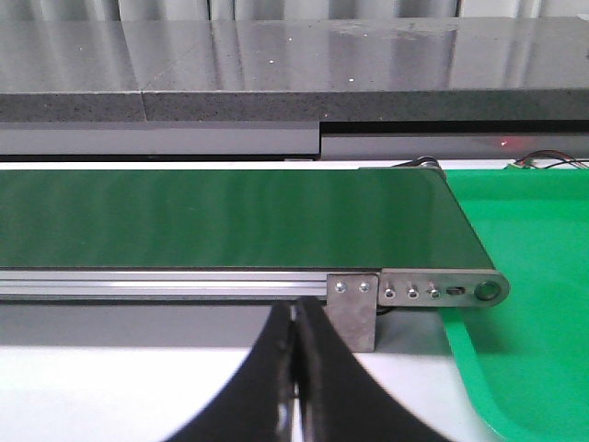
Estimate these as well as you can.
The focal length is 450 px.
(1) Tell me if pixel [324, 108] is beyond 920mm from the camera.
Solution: no
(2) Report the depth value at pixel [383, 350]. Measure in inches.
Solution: approximately 12.8in
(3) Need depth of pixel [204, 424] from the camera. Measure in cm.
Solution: approximately 6.5cm
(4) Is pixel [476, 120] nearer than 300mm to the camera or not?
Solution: no
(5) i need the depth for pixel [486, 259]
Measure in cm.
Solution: approximately 29.7cm
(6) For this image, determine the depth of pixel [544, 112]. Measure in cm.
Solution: approximately 55.9cm
